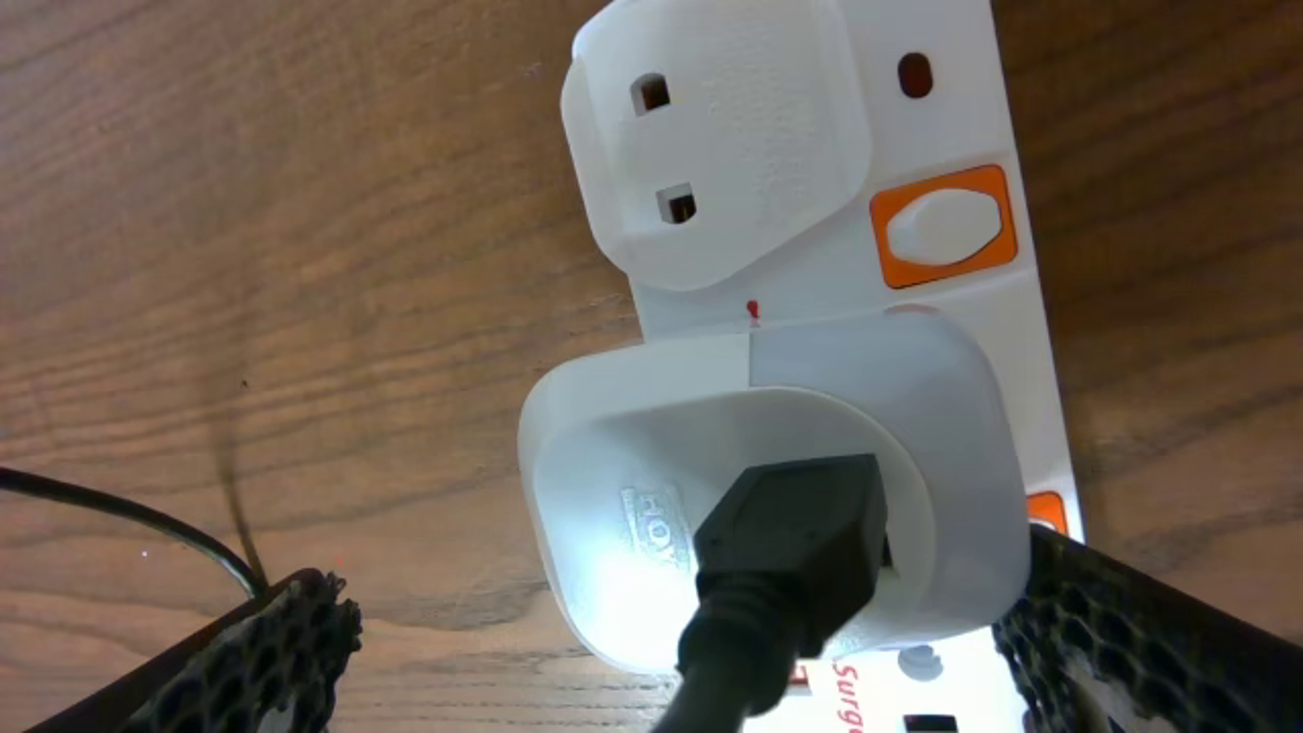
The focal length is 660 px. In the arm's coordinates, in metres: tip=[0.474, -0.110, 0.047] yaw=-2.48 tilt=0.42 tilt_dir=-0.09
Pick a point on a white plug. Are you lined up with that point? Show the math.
White plug: at (713, 100)
Going straight down, the gripper lands at: (644, 606)
Error right in the picture ~ 0.003 m
Error up in the picture ~ 0.075 m
Picture right, in the arm's axes = (cos(yaw), sin(yaw)) = (cos(-2.48), sin(-2.48)) = (-0.789, -0.614)
Picture up, in the arm's axes = (-sin(yaw), cos(yaw)) = (0.614, -0.789)
Move = error right * picture right + error up * picture up = 0.003 * (-0.789, -0.614) + 0.075 * (0.614, -0.789) = (0.044, -0.061) m
New position = tip + move = (0.474, -0.110) + (0.044, -0.061) = (0.518, -0.171) m
Length of the move = sqrt(0.044**2 + (-0.061)**2) = 0.075 m
Lined up (within 0.02 m)? 0.075 >= 0.02, so no
